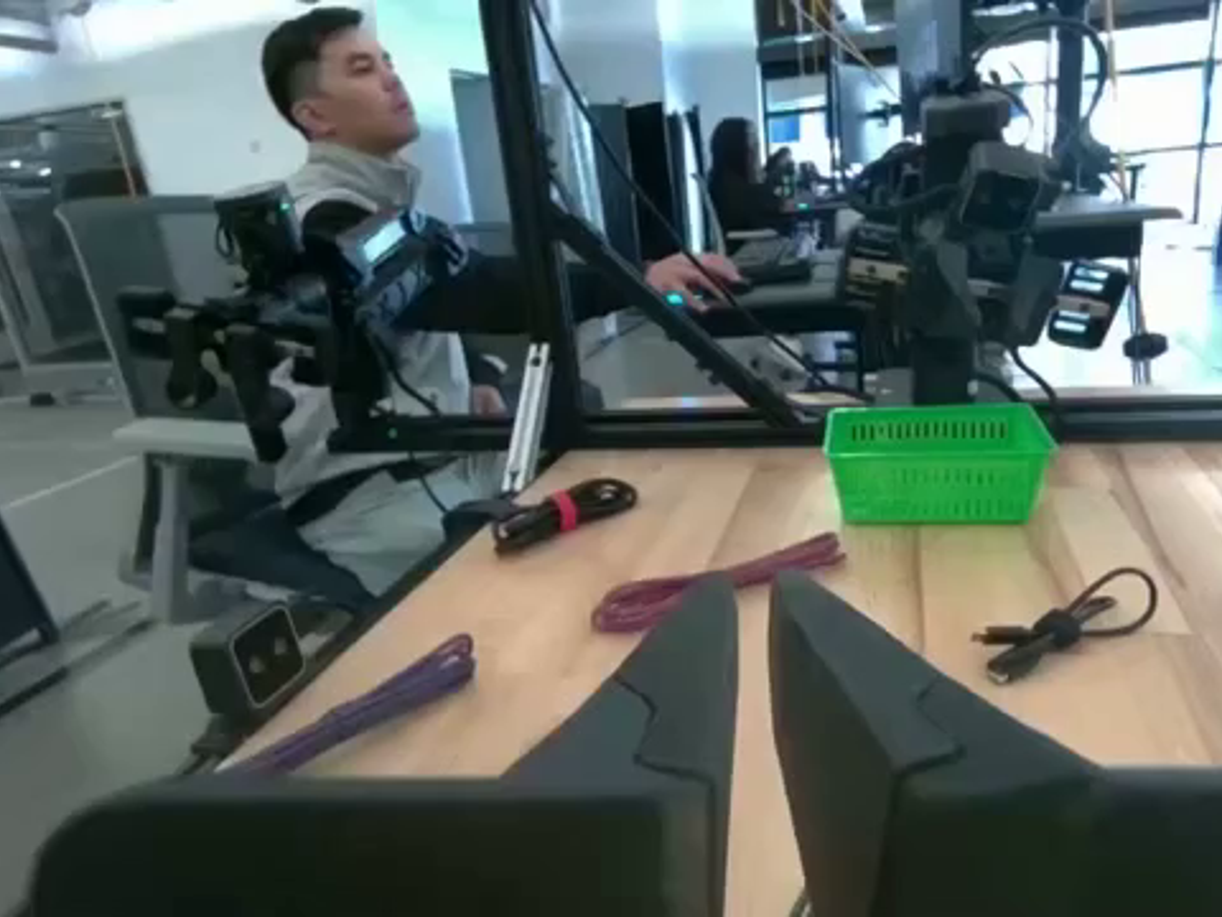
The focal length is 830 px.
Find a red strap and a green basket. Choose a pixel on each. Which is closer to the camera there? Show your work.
Red strap: at (561, 497), depth: about 63.1 cm
Green basket: at (927, 462), depth: about 55.2 cm
Depths: 55.2 < 63.1
Answer: green basket
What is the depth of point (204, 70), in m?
4.032
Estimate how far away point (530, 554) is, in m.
0.603
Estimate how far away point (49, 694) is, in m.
1.848
